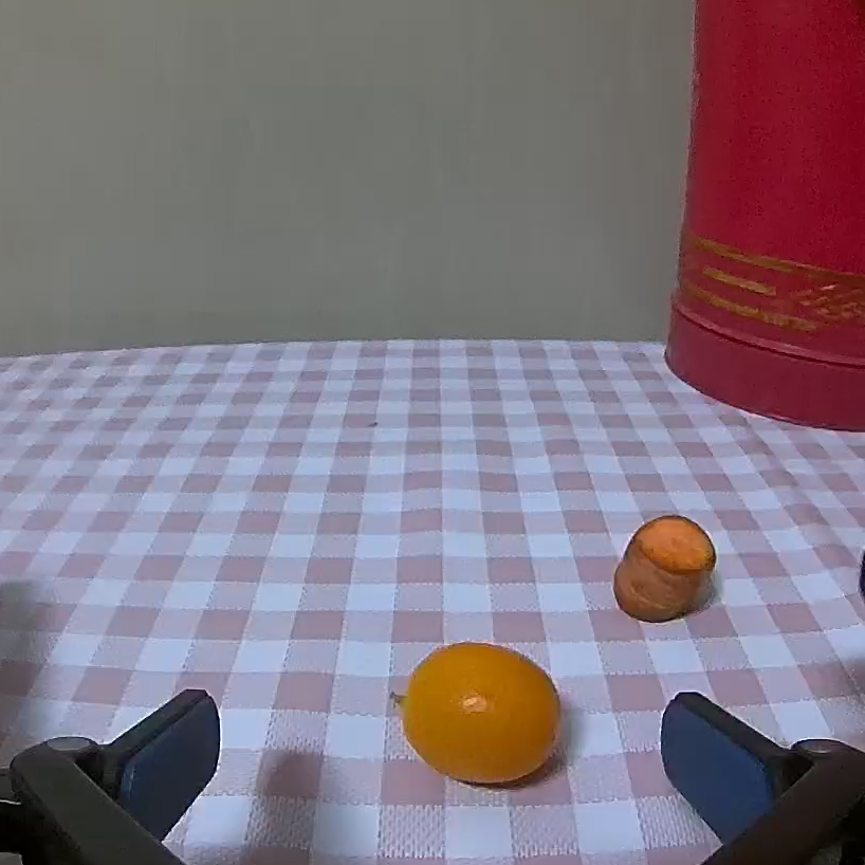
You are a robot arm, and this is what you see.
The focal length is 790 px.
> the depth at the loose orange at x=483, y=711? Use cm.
16.8cm
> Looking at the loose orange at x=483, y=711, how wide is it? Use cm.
3.7cm
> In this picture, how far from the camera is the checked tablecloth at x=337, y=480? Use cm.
30.9cm
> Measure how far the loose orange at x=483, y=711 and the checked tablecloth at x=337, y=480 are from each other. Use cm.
16.0cm
